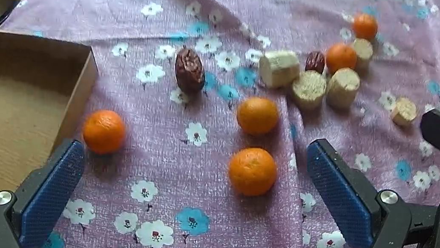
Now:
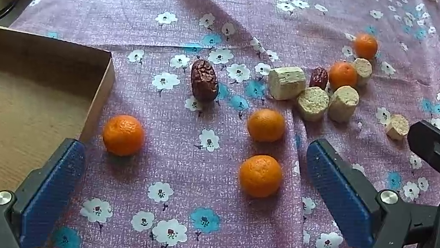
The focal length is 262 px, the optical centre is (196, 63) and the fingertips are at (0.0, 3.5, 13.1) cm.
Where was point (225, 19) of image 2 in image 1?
[212, 6]
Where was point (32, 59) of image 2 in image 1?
[16, 59]
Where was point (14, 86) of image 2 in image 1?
out of view
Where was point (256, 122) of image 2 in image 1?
[247, 112]
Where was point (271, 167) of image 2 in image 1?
[263, 161]
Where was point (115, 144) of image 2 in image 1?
[95, 142]
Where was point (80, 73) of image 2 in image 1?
[63, 70]
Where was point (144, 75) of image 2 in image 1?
[128, 68]
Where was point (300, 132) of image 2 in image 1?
[295, 121]
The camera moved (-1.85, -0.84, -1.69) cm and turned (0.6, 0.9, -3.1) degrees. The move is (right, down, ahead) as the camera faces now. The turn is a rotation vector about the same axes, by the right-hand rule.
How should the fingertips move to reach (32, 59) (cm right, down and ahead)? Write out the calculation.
Match in image 1: (16, 59)
Lens distortion: too large to triangulate
Estimated depth ~ 27.2 cm
Right of the camera ~ -19.8 cm
Down from the camera ~ -0.5 cm
Offset = (right, down, depth) - fingertips = (-19.8, -0.5, 27.2) - (0.0, 3.5, 13.1) = (-19.8, -4.0, 14.1) cm
Would the fingertips close on that exact spot? no
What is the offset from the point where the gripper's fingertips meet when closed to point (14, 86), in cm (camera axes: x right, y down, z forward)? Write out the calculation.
Match in image 1: out of view, so can't triangulate
Estimated depth ~ 24.6 cm
Right of the camera ~ -20.8 cm
Down from the camera ~ 2.6 cm
Offset = (right, down, depth) - fingertips = (-20.8, 2.6, 24.6) - (0.0, 3.5, 13.1) = (-20.8, -0.9, 11.5) cm
Would the fingertips close on that exact spot? no
